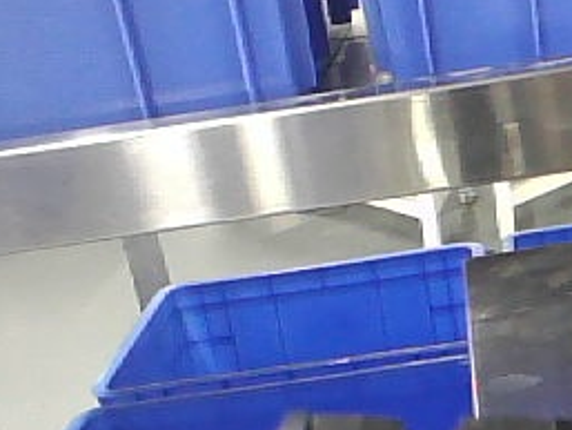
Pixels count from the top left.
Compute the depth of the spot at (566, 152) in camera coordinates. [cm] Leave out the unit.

60.9

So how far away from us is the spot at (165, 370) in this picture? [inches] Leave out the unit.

52.1

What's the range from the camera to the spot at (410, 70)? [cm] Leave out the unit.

66.5

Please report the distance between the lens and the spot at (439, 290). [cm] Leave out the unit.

142.3

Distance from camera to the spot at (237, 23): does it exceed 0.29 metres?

yes

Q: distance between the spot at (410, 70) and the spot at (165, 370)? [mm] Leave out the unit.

744

